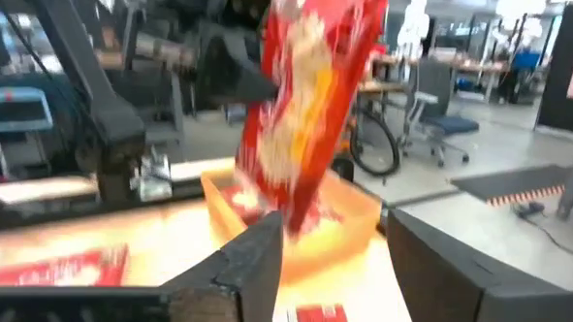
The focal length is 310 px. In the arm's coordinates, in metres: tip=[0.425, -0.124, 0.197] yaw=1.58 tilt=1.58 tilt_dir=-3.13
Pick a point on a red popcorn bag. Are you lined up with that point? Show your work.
Red popcorn bag: pixel (325, 25)
Where the gripper would land if it went straight down: below the picture
Gap right in the picture: about 0.000 m
Gap up in the picture: about 0.105 m
Picture right, in the arm's axes = (cos(yaw), sin(yaw)) = (cos(1.58), sin(1.58)) = (-0.009, 1.000)
Picture up, in the arm's axes = (-sin(yaw), cos(yaw)) = (-1.000, -0.009)
Move = gap right * picture right + gap up * picture up = 0.000 * (-0.009, 1.000) + 0.105 * (-1.000, -0.009) = (-0.105, -0.001) m
Target = tip + move = (0.425, -0.124) + (-0.105, -0.001) = (0.320, -0.125) m
Length of the move = sqrt((-0.105)^2 + (-0.001)^2) = 0.105 m
Lined up (within 0.02 m)? 0.105 >= 0.02, so no
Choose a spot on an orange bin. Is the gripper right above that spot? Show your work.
Orange bin: pixel (337, 240)
Where the gripper would land if it went straight down: below the picture
Gap right in the picture: about 0.032 m
Gap up in the picture: about 0.235 m
Picture right, in the arm's axes = (cos(yaw), sin(yaw)) = (cos(1.58), sin(1.58)) = (-0.009, 1.000)
Picture up, in the arm's axes = (-sin(yaw), cos(yaw)) = (-1.000, -0.009)
Move = gap right * picture right + gap up * picture up = 0.032 * (-0.009, 1.000) + 0.235 * (-1.000, -0.009) = (-0.235, 0.030) m
Target = tip + move = (0.425, -0.124) + (-0.235, 0.030) = (0.190, -0.094) m
Length of the move = sqrt((-0.235)^2 + 0.030^2) = 0.237 m
Lined up (within 0.02 m)? 0.237 >= 0.02, so no
